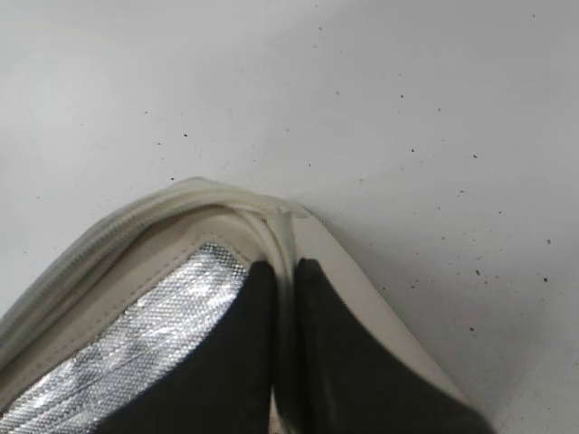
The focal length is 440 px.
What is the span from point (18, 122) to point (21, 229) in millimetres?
70

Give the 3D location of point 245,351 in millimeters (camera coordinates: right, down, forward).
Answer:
(-8, 26, 76)

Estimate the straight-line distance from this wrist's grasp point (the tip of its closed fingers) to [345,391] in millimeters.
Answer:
58

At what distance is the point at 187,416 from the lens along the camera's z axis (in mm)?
58

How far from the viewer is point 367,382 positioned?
0.07m

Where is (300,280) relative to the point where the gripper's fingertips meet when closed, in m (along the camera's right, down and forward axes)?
(0.003, -0.007, -0.019)

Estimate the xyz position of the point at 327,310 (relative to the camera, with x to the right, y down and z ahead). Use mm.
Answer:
(7, 22, 89)

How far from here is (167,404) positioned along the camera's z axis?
61 mm

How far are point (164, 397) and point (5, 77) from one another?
1.020 feet

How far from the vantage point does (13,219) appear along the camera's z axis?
0.921 ft

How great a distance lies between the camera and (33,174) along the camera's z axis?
11.02 inches

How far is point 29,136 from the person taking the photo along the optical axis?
28.6 cm

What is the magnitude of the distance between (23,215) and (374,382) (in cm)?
27.9

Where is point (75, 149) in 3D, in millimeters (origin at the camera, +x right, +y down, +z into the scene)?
(-131, -31, 270)

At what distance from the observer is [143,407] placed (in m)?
0.06

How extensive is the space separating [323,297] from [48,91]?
26.4 cm

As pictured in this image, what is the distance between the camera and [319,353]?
75mm

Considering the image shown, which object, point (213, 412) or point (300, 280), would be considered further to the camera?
point (300, 280)

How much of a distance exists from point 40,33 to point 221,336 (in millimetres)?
288

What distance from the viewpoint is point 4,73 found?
298mm

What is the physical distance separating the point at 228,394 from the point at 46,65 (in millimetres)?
291
